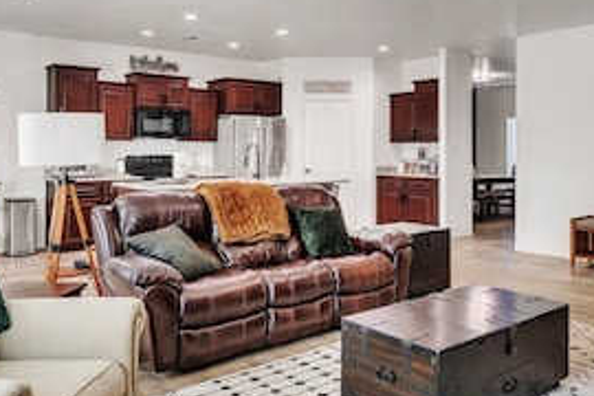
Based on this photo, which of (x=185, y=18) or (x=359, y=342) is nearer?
(x=359, y=342)

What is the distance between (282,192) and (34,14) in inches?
138

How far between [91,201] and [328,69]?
12.5 ft

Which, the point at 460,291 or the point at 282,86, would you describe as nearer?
the point at 460,291

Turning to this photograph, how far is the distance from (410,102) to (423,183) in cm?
133

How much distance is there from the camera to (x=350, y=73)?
29.5 feet

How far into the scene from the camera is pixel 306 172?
913 cm

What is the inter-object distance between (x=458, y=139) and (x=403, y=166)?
120 cm

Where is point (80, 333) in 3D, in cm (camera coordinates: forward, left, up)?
(253, 83, -52)

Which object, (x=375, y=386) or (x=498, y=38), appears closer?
(x=375, y=386)

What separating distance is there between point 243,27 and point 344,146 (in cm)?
288

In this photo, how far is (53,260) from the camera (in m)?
4.26

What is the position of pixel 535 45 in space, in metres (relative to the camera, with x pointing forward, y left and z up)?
(6.64, -2.77, 1.77)

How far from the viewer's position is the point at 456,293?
11.2 ft

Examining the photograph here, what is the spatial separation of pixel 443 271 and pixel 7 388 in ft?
12.8

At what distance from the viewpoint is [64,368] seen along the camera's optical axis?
2.33 metres

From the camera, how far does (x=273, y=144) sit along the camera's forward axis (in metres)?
8.96

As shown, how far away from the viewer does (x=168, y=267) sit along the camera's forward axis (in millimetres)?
3539

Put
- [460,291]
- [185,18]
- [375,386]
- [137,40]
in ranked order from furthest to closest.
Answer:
[137,40], [185,18], [460,291], [375,386]

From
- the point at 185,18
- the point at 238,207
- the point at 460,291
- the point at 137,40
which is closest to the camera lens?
the point at 460,291

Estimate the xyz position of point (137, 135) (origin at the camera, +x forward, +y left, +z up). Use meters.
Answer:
(8.31, 2.07, 0.86)

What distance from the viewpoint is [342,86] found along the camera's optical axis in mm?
9028

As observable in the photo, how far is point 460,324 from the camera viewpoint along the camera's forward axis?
2.83 m
